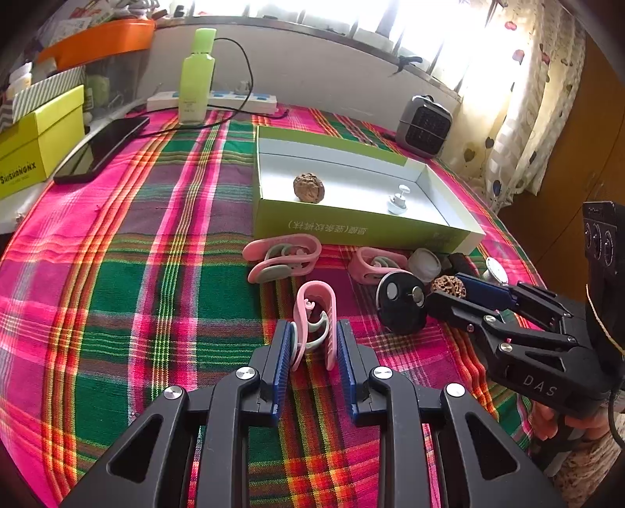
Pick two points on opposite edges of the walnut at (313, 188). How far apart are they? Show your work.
Real size ≈ 2.6 cm
Endpoints: (293, 188), (324, 188)
Apparent size = 324 - 293 = 31 px
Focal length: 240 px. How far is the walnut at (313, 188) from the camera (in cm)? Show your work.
Distance = focal length * real size / apparent size = 240 * 2.6 / 31 = 20.1 cm
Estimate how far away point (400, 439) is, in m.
0.05
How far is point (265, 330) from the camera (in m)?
0.13
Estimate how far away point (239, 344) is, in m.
0.12
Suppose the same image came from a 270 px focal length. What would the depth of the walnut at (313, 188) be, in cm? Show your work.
Distance = focal length * real size / apparent size = 270 * 2.6 / 31 = 22.6 cm
